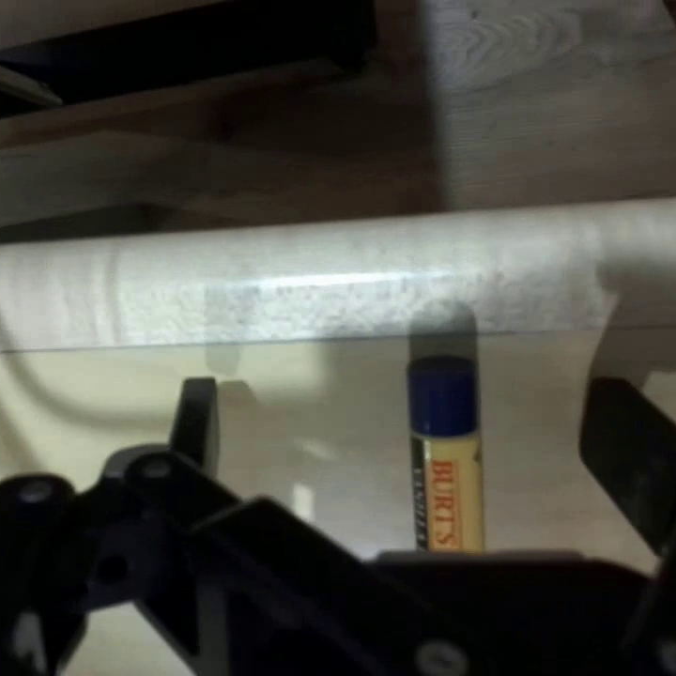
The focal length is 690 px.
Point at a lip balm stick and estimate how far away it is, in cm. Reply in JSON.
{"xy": [444, 479], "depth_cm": 16.2}
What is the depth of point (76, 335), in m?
0.181
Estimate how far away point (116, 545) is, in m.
0.114
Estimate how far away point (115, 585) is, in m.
0.116
